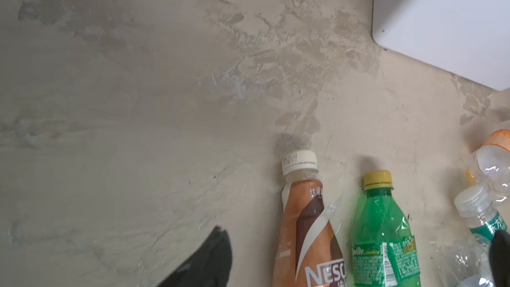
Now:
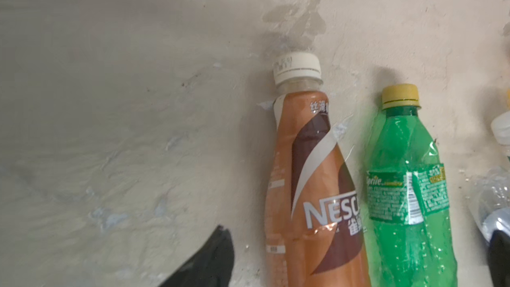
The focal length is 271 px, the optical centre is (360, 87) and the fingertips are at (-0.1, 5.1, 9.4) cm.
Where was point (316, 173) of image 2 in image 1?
[313, 244]
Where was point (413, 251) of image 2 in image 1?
out of view
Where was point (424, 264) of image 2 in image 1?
out of view
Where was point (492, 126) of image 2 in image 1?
[454, 202]
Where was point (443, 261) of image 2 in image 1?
out of view
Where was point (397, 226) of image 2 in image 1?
out of view
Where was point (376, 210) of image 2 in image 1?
[359, 277]
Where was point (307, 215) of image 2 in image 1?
[307, 277]
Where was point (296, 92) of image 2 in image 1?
[299, 181]
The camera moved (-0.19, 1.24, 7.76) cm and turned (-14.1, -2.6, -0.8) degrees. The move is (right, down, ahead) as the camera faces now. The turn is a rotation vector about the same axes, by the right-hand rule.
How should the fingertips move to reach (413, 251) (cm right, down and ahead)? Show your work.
In image 1: out of view, so can't triangulate
Estimated depth ≈ 17.5 cm
Right of the camera ≈ 3.4 cm
Down from the camera ≈ 9.9 cm
Offset = (right, down, depth) - fingertips = (3.4, 9.9, 17.5) - (-0.1, 5.1, 9.4) = (3.5, 4.8, 8.1) cm
Would the fingertips close on that exact spot? no
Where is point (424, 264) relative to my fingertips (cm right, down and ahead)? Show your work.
In image 1: out of view, so can't triangulate
Estimated depth ≈ 17.5 cm
Right of the camera ≈ 4.1 cm
Down from the camera ≈ 10.7 cm
Offset = (right, down, depth) - fingertips = (4.1, 10.7, 17.5) - (-0.1, 5.1, 9.4) = (4.2, 5.6, 8.1) cm
Would the fingertips close on that exact spot? no
